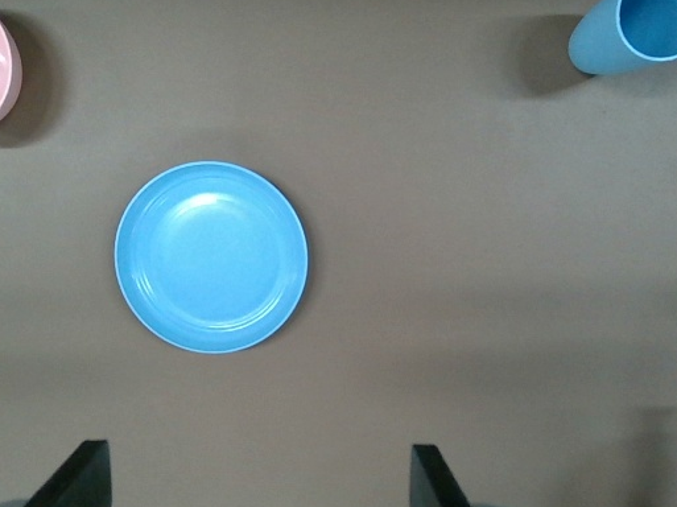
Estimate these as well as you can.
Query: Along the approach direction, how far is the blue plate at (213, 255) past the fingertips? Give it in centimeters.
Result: The approach-axis offset between the TCP and the blue plate at (213, 255) is 38.0 cm.
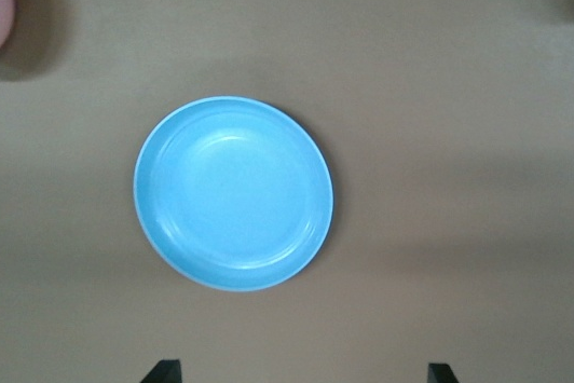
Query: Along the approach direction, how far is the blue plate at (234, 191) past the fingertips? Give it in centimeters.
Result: The approach-axis offset between the TCP and the blue plate at (234, 191) is 27.4 cm.
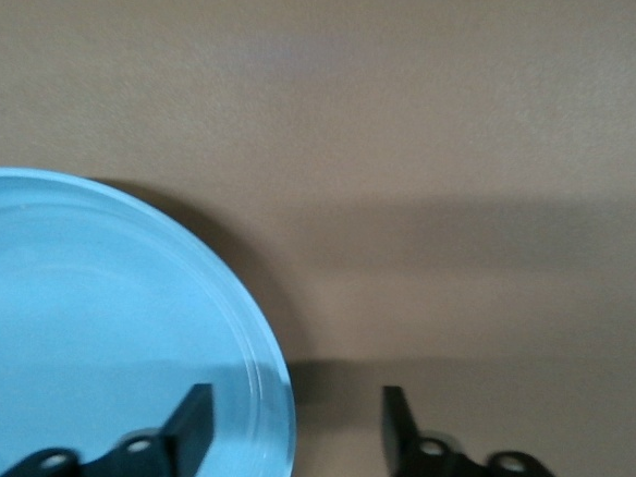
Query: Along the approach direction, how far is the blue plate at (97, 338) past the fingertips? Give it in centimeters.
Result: The approach-axis offset between the TCP and the blue plate at (97, 338) is 1.5 cm.
